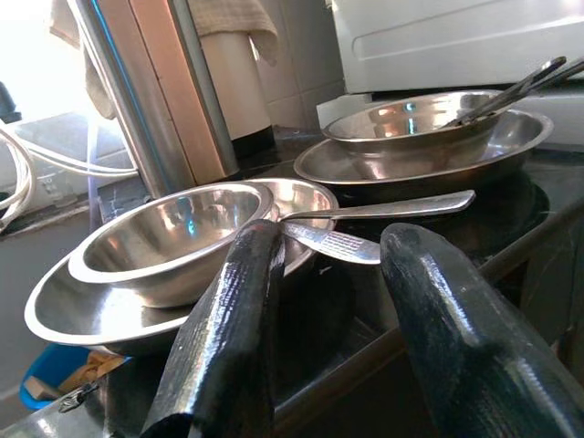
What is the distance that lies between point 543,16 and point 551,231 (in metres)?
0.252

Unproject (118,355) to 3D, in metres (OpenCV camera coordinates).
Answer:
(-0.088, 0.070, 0.184)

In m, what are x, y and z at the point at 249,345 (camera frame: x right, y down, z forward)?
(-0.007, 0.020, 0.058)

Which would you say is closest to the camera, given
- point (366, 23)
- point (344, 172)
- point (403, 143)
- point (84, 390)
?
point (84, 390)

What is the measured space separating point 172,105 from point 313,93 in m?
0.458

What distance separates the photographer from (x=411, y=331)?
0.076 metres

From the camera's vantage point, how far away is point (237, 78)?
50.5 cm

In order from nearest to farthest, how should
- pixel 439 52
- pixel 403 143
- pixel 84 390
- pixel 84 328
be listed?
pixel 84 390
pixel 84 328
pixel 403 143
pixel 439 52

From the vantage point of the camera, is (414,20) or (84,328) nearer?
(84,328)

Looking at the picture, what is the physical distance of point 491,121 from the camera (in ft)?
0.813

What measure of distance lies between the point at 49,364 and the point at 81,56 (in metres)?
0.431

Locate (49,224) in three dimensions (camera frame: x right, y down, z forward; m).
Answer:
(-0.348, 0.011, 0.521)

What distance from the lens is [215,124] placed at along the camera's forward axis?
1.380 ft

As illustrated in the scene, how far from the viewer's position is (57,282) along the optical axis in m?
0.229

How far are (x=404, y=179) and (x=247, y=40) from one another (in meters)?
0.388

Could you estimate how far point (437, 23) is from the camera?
17.48 inches

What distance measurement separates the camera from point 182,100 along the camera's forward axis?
39.7 cm

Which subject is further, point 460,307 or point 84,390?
point 84,390

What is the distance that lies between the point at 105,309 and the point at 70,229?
0.359 m

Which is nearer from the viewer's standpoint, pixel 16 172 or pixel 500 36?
pixel 500 36

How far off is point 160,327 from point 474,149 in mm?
236

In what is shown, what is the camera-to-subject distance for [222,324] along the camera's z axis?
60 mm

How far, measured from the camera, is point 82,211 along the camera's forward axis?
541 millimetres
